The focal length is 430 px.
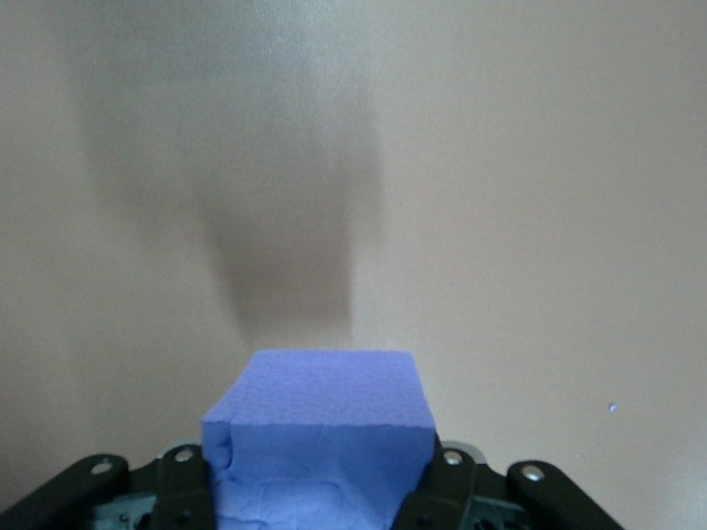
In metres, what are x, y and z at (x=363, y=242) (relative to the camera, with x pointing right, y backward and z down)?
(0.004, -0.240, -0.015)

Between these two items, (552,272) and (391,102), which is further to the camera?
(552,272)

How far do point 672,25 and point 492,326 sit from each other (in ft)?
0.65

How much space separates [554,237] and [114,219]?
0.25 metres

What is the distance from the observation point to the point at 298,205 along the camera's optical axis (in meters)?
0.23

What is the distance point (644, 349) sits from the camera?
27.5 cm

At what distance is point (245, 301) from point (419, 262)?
100mm

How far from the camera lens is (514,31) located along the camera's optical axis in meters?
0.23

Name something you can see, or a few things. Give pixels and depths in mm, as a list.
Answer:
- purple block (320, 436): 107 mm

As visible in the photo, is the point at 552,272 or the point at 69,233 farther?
the point at 552,272

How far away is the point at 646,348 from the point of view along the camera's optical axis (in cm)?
27.5

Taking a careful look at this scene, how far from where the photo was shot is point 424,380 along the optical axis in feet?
0.85

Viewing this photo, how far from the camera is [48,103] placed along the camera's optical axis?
0.21 m

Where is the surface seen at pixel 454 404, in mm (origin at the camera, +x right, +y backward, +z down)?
(61, -266, 84)

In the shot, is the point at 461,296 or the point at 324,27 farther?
the point at 461,296

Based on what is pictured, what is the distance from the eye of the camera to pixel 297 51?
0.22 m

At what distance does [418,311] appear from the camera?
25.2cm

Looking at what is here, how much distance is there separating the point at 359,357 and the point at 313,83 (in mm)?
147
